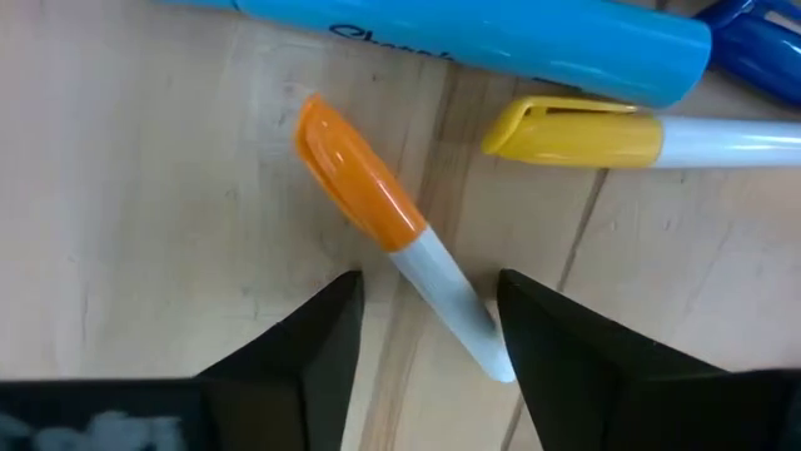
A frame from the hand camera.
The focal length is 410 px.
To slide the yellow-and-white marker at (552, 130) toward the orange-capped marker at (352, 173), which way do I push it, left or right, from the camera's view?
(A) right
(B) left
B
If a pointer landed on the orange-capped marker at (352, 173) when it was meant for the yellow-and-white marker at (552, 130), which direction would correct it, right or left?
(A) left
(B) right
B
